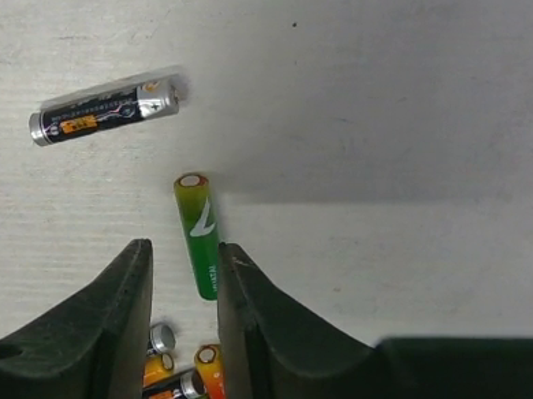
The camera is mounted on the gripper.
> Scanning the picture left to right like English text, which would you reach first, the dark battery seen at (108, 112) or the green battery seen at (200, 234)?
The dark battery.
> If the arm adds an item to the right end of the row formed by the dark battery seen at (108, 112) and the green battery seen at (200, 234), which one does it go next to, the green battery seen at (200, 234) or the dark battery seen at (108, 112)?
The green battery.
